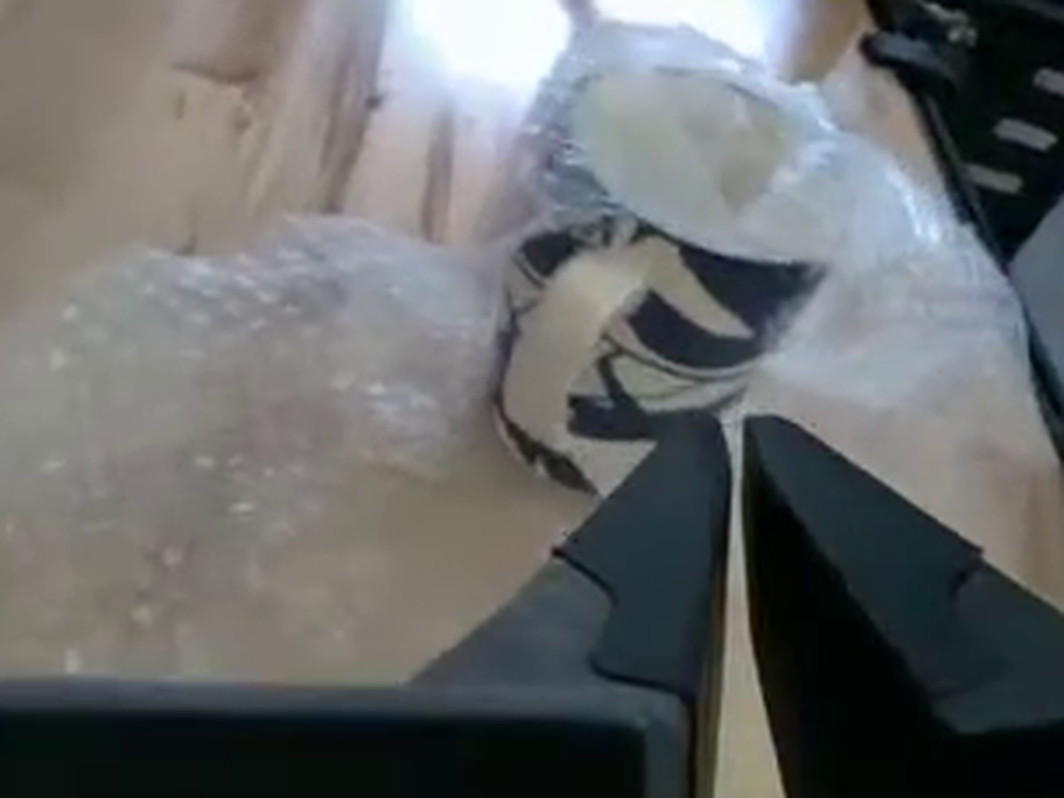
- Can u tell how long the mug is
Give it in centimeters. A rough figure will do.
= 12
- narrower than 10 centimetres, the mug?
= Yes.
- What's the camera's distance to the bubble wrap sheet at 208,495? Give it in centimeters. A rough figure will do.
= 30
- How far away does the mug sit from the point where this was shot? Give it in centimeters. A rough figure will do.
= 28
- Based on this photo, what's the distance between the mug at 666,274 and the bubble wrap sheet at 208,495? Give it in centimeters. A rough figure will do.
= 13
